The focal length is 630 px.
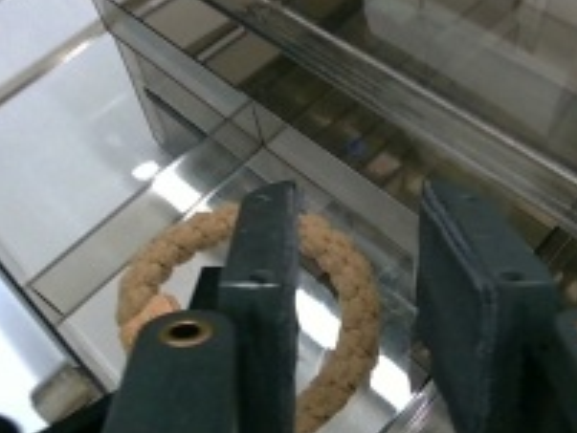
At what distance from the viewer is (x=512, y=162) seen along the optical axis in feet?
0.357

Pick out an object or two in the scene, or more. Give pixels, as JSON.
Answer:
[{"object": "tan braided ring", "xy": [165, 265]}]

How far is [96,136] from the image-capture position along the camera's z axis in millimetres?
269

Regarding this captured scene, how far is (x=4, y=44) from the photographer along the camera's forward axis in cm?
17.7

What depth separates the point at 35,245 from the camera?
240 millimetres

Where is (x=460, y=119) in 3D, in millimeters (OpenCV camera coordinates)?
(33, -18, 116)

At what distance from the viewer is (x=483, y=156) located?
0.108 metres

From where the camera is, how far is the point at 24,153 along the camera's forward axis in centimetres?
26.7

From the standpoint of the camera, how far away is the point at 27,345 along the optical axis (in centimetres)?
21.8

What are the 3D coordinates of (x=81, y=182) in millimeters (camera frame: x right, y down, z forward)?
(-84, -14, 256)

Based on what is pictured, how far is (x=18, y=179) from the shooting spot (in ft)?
0.852
